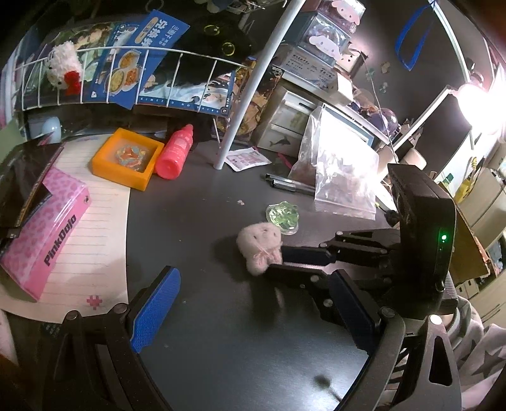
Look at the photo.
Please provide the camera-relative position of the plush toy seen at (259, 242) as an (x, y, z) triple in metres, using the convention x right, y down, z forward.
Answer:
[0.006, 0.024, 0.181]
